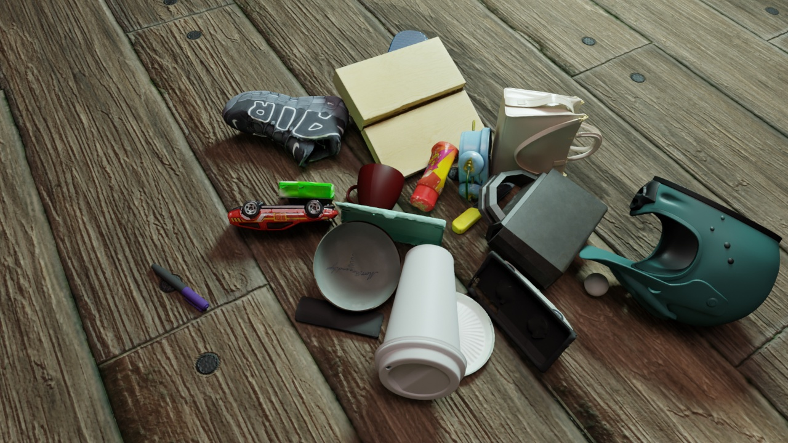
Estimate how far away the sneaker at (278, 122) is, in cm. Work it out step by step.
Edge pixels: (222, 116), (347, 126)
Actual size across the view ≈ 24.8 cm
Size in pixels = sqrt((347 - 222)^2 + (126 - 116)^2) = 125 px
Focal length ≈ 560 px
Depth = focal length * actual size / size in pixels = 560 * 24.8 / 125 = 111.1 cm
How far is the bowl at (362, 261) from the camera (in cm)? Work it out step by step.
Edge pixels: (355, 221), (355, 311)
Actual size across the view ≈ 15.1 cm
Size in pixels = 311 - 221 = 90 px
Depth = focal length * actual size / size in pixels = 560 * 15.1 / 90 = 94.0 cm
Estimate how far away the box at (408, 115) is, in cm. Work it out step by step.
Edge pixels: (364, 59), (423, 170)
Actual size across the view ≈ 25.4 cm
Size in pixels = sqrt((423 - 364)^2 + (170 - 59)^2) = 126 px
Depth = focal length * actual size / size in pixels = 560 * 25.4 / 126 = 112.9 cm
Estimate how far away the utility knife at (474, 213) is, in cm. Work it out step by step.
Edge pixels: (453, 231), (510, 183)
Actual size across the view ≈ 14.4 cm
Size in pixels = sqrt((510 - 453)^2 + (231 - 183)^2) = 75 px
Depth = focal length * actual size / size in pixels = 560 * 14.4 / 75 = 107.5 cm
